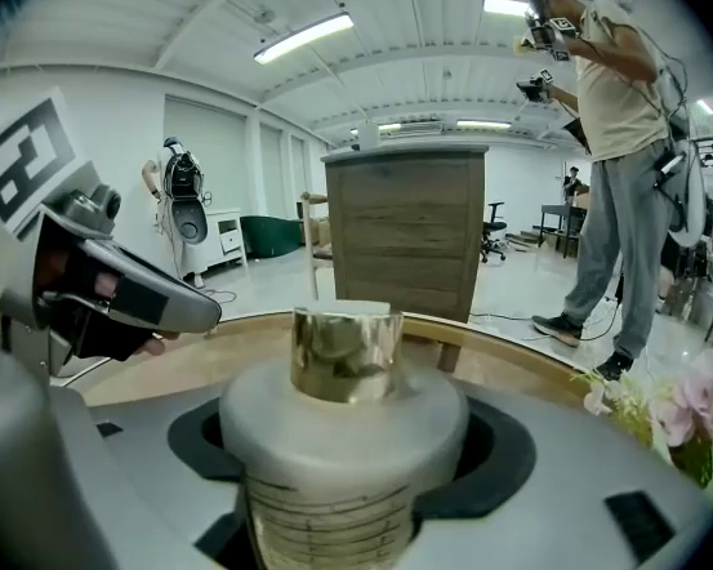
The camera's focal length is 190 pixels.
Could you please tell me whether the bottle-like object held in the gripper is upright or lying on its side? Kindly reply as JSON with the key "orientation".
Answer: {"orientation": "upright"}
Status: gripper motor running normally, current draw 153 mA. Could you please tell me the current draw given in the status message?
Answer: The status message gives a current draw of 153 mA.
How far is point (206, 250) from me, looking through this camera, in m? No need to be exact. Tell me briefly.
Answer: The depth of point (206, 250) is 1.8 meters.
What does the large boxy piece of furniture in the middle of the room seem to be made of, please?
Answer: Wood, by the look of it.
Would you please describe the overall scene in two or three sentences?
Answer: The view shows a bright, white-walled indoor space with long ceiling lights, seen through a wide-angle lens. In the foreground, a gripper holds an object, with pink flowers to the right and a handheld device to the left. Further back there are pieces of furniture and several people, some of them wearing or holding equipment.
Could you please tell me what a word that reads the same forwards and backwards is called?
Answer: A word that reads the same forwards and backwards is called a palindrome.
